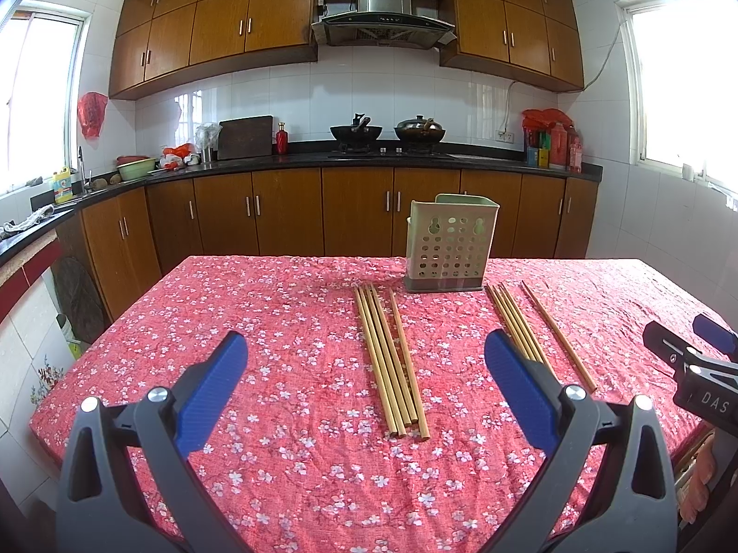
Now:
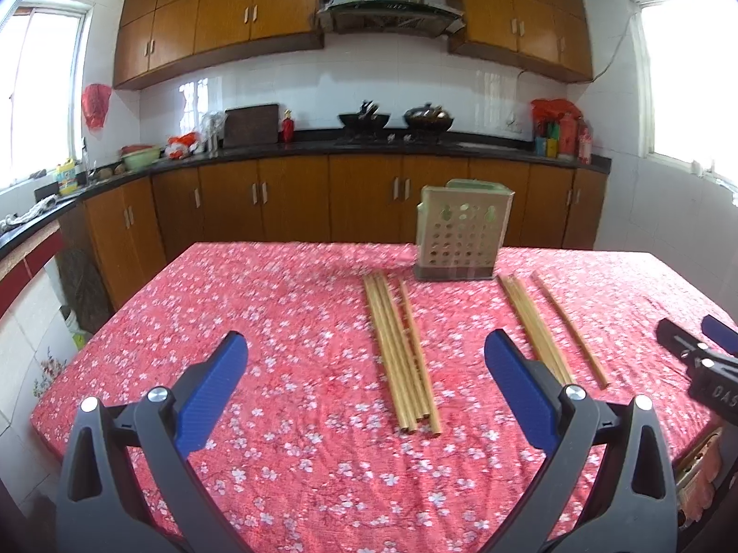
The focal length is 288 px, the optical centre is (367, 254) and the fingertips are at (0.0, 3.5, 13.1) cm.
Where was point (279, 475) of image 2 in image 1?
[274, 477]
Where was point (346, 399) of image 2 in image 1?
[338, 405]
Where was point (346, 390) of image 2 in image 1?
[338, 397]
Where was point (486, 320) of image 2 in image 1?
[474, 329]
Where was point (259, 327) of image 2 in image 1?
[254, 337]
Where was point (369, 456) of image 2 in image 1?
[360, 459]
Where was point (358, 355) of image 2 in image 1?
[350, 364]
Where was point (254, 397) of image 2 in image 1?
[250, 404]
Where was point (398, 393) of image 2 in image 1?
[388, 399]
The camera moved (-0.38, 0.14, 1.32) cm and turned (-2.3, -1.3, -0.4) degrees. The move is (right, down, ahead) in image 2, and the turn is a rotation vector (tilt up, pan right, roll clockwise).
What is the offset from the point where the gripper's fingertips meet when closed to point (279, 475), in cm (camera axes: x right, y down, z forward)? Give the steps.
Same point in image 1: (274, 477)
Lens distortion: too large to triangulate
Depth by eye ≈ 15.9 cm
Right of the camera ≈ -6.6 cm
Down from the camera ≈ 16.4 cm
Offset = (right, down, depth) − fingertips = (-6.6, 16.4, 15.9) − (0.0, 3.5, 13.1) = (-6.6, 12.9, 2.8) cm
Would closing now pinch that exact spot? no
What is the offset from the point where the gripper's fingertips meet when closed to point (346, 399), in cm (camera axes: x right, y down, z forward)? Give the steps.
Same point in image 1: (338, 405)
Lens distortion: too large to triangulate
Depth by eye ≈ 23.6 cm
Right of the camera ≈ -1.9 cm
Down from the camera ≈ 13.0 cm
Offset = (right, down, depth) − fingertips = (-1.9, 13.0, 23.6) − (0.0, 3.5, 13.1) = (-1.9, 9.5, 10.5) cm
Would closing now pinch that exact spot? no
